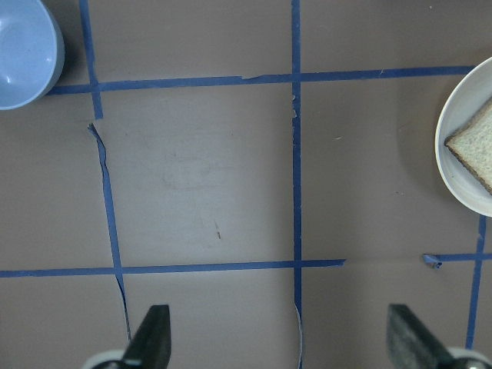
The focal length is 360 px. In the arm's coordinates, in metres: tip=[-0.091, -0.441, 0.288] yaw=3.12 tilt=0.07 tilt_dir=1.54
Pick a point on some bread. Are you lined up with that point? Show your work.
Bread: at (470, 144)
Where the gripper would land: (259, 189)
Offset right in the image ~ 0.249 m
Offset up in the image ~ 0.054 m
Image right, in the arm's axes = (cos(yaw), sin(yaw)) = (cos(3.12), sin(3.12)) = (-1.000, 0.022)
Image up, in the arm's axes = (-sin(yaw), cos(yaw)) = (-0.022, -1.000)
Move = offset right * image right + offset up * image up = 0.249 * (-1.000, 0.022) + 0.054 * (-0.022, -1.000) = (-0.250, -0.049) m
New position = tip + move = (-0.091, -0.441) + (-0.250, -0.049) = (-0.341, -0.490) m
Length of the move = sqrt((-0.250)**2 + (-0.049)**2) = 0.255 m
Lined up (within 0.02 m)? 0.255 >= 0.02, so no
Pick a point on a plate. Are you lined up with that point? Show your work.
Plate: at (472, 91)
Where the gripper would land: (259, 189)
Offset right in the image ~ 0.251 m
Offset up in the image ~ 0.114 m
Image right, in the arm's axes = (cos(yaw), sin(yaw)) = (cos(3.12), sin(3.12)) = (-1.000, 0.022)
Image up, in the arm's axes = (-sin(yaw), cos(yaw)) = (-0.022, -1.000)
Move = offset right * image right + offset up * image up = 0.251 * (-1.000, 0.022) + 0.114 * (-0.022, -1.000) = (-0.254, -0.108) m
New position = tip + move = (-0.091, -0.441) + (-0.254, -0.108) = (-0.345, -0.549) m
Length of the move = sqrt((-0.254)**2 + (-0.108)**2) = 0.276 m
Lined up (within 0.02 m)? 0.276 >= 0.02, so no
